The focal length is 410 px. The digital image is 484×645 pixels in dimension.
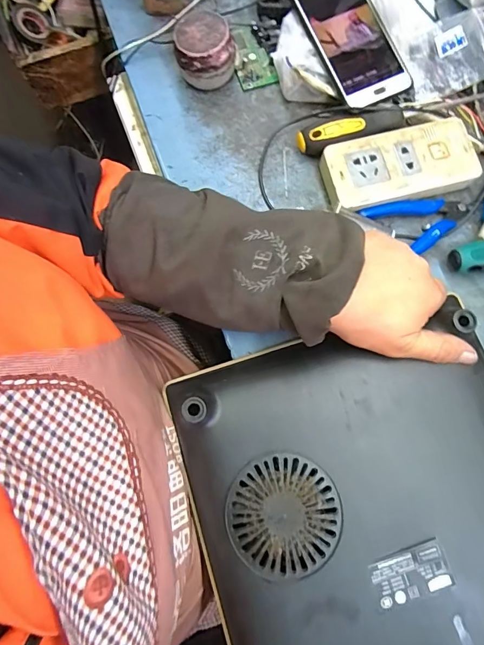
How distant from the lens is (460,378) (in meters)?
0.35

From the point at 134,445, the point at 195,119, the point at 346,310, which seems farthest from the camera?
the point at 195,119

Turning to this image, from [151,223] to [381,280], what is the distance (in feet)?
0.63

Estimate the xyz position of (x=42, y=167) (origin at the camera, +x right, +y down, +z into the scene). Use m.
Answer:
(-0.151, -0.118, 0.296)

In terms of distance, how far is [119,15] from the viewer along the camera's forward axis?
45.2cm

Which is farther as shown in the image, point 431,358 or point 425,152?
point 425,152

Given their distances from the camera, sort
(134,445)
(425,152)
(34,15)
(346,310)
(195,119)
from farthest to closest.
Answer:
(34,15), (195,119), (425,152), (346,310), (134,445)

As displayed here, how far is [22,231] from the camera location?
10.66 inches

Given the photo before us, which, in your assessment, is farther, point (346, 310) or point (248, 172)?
point (248, 172)

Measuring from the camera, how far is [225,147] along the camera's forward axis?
0.43m

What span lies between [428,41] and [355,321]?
323 millimetres

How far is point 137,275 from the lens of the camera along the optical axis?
34.4cm

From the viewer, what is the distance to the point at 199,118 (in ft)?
1.42

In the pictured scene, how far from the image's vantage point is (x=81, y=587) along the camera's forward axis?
207 millimetres

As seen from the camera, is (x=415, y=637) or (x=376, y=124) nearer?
(x=415, y=637)

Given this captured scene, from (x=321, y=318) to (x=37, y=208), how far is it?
21.7 centimetres

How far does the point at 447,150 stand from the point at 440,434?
271 millimetres

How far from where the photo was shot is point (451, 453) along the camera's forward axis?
33.7cm

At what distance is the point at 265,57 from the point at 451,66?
0.656ft

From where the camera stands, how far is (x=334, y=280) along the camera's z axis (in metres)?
0.29

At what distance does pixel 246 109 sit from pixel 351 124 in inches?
4.71

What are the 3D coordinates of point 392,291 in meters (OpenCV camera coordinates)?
(0.118, -0.026, 0.317)

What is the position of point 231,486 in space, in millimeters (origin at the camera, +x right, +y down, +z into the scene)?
(-8, 127, 335)
